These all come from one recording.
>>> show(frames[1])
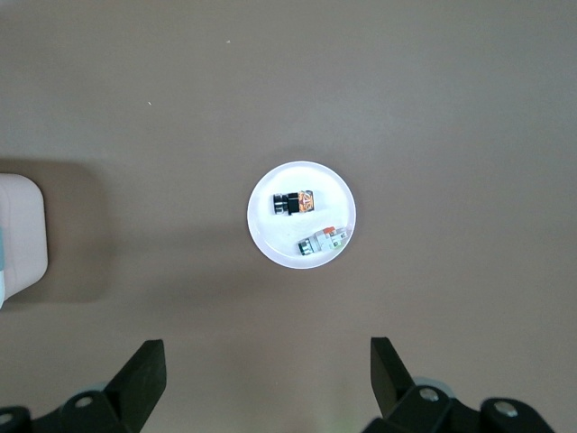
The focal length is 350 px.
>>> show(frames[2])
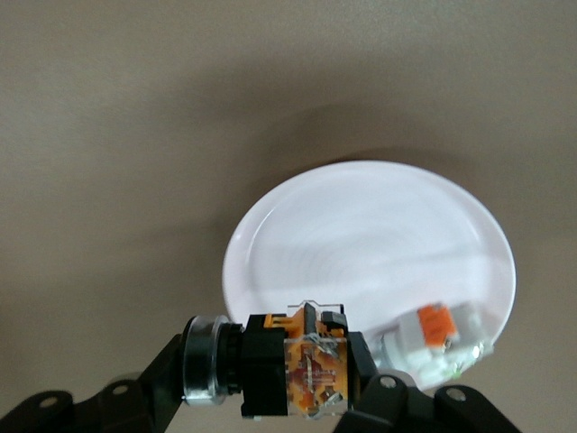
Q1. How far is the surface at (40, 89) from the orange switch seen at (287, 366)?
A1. ~22.4 cm

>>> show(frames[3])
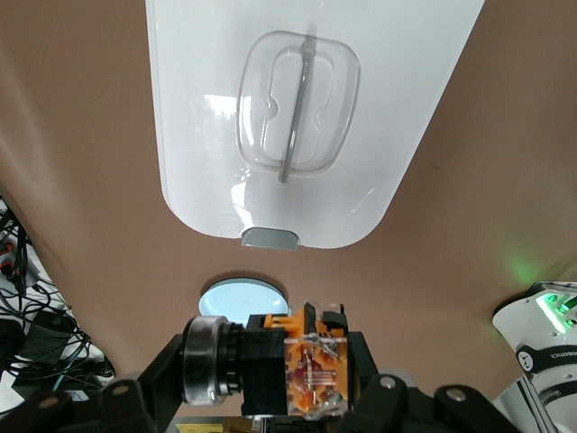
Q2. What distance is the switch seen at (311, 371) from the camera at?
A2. ~13.0 cm

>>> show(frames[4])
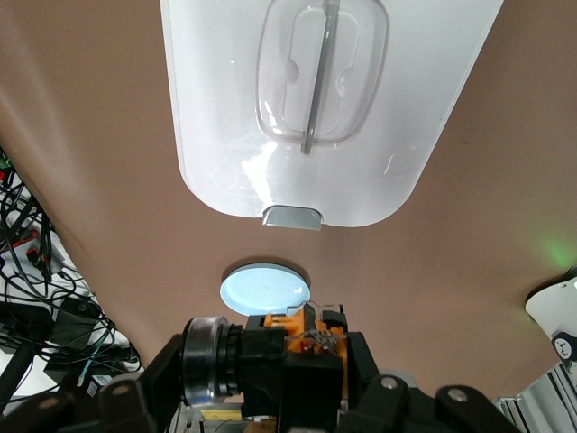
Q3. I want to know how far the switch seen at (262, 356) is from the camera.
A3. ~12.9 cm

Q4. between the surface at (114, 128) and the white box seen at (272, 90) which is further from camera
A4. the surface at (114, 128)

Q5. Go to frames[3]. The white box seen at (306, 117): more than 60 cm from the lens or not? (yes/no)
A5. no

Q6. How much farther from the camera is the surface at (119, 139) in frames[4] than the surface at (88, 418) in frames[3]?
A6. 38.8 cm

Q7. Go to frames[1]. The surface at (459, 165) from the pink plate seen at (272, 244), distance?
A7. ~35.3 cm

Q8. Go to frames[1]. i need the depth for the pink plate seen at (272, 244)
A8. ~61.4 cm

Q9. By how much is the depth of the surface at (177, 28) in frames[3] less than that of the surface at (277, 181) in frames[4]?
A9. 9.7 cm

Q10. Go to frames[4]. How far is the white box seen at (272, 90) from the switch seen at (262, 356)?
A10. ~22.1 cm

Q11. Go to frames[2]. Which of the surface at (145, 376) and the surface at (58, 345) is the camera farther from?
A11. the surface at (58, 345)

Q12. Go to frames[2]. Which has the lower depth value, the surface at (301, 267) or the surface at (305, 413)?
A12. the surface at (305, 413)

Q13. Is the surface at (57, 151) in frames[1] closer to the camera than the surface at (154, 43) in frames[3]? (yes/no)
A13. no

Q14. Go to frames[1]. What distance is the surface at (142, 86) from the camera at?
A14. ~58.4 cm

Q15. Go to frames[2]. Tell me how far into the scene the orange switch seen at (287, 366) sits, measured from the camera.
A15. ~13.1 cm

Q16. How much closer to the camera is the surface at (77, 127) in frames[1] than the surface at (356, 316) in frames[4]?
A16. 21.9 cm

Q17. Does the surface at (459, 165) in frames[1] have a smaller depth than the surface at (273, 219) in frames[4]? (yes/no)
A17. no

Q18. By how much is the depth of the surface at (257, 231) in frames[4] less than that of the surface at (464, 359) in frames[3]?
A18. 34.1 cm

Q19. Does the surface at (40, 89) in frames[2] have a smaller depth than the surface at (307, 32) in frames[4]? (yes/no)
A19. yes

